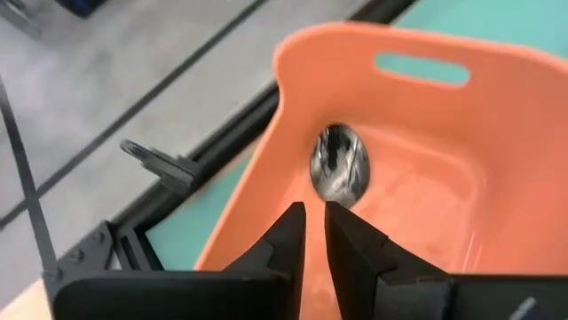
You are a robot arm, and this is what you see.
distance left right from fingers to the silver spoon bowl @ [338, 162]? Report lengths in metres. Right 0.022 metres.
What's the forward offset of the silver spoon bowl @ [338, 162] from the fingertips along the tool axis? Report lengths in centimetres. 7.4 centimetres.
